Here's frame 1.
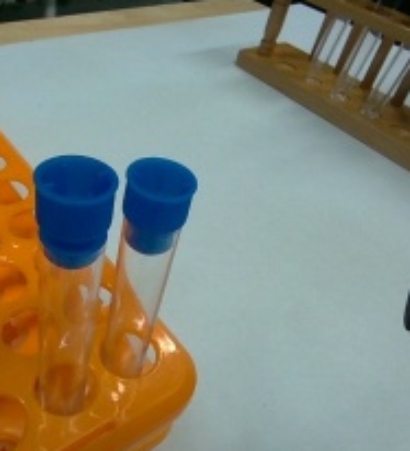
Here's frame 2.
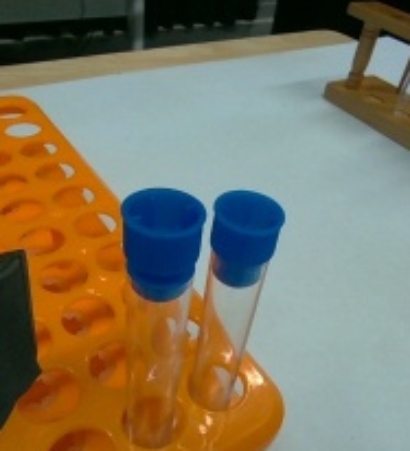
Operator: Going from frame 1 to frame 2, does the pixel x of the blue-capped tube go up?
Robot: Yes.
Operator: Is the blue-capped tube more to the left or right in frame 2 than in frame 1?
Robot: Right.
